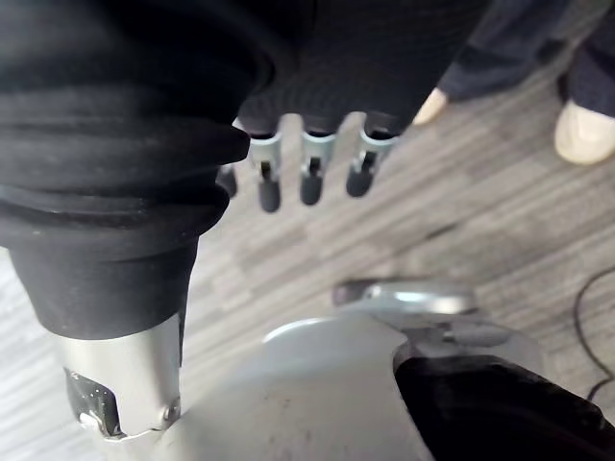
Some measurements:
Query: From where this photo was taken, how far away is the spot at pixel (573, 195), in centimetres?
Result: 45.8 centimetres.
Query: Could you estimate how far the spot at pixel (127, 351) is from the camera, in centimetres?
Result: 7.2 centimetres.
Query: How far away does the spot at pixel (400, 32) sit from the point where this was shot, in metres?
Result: 0.063 metres.
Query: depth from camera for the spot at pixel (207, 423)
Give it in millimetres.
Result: 86 millimetres.
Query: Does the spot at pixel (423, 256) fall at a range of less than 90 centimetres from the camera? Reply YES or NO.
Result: YES.
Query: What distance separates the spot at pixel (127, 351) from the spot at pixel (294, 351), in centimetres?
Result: 7.6 centimetres.
